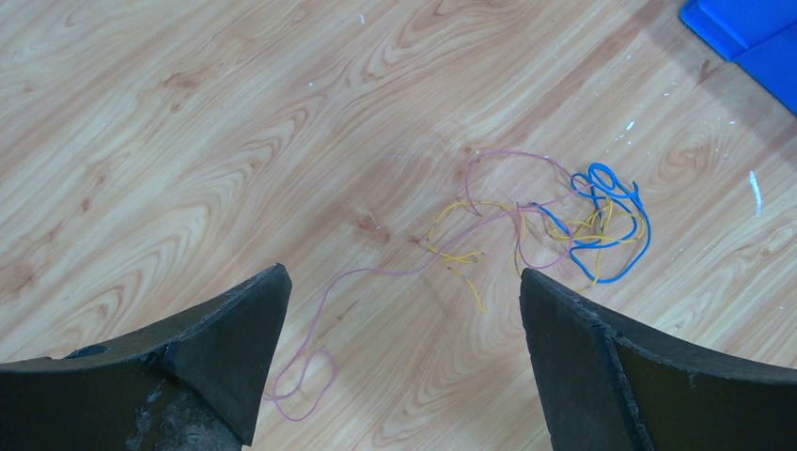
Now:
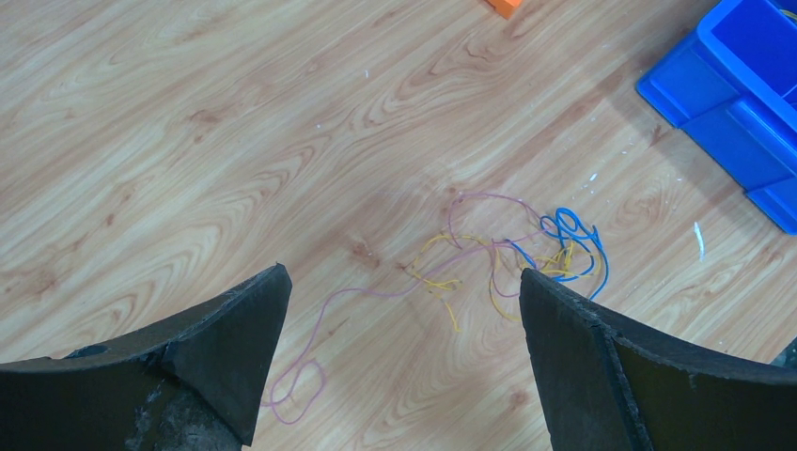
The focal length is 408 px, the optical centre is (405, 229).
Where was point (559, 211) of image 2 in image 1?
[593, 167]
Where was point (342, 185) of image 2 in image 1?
[342, 151]
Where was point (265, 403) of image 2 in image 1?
[272, 398]
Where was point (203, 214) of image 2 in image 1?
[188, 193]
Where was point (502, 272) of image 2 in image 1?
[529, 240]
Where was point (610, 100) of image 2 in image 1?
[648, 32]
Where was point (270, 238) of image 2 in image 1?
[264, 215]
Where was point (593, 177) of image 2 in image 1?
[630, 125]
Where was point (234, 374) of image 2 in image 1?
on the gripper
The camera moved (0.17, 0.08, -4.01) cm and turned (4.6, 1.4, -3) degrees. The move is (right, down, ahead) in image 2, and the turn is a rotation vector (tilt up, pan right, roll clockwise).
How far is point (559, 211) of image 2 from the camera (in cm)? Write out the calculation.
Match in image 1: (593, 167)
Lens distortion: small
With the camera's turn undone = (593, 167) rotated by (-4.6, -1.4, 3) degrees = (582, 210)
Shift in x = 582 - 559 = 23 px
Pixels from centre = 582 - 405 = 177 px
Depth = (focal length * move right - pixels from centre * move ahead) / shift = (408 * 0.17 - 177 * (-4.01)) / 23 = (69.36 - (-709.77)) / 23 = 779.13 / 23 = 33.9 cm
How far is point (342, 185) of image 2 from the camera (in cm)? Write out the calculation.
Match in image 1: (342, 151)
Lens distortion: small
With the camera's turn undone = (342, 151) rotated by (-4.6, -1.4, 3) degrees = (336, 181)
Shift in x = 336 - 342 = -6 px, too small to triangulate
Estimated depth ≈ 34.4 cm
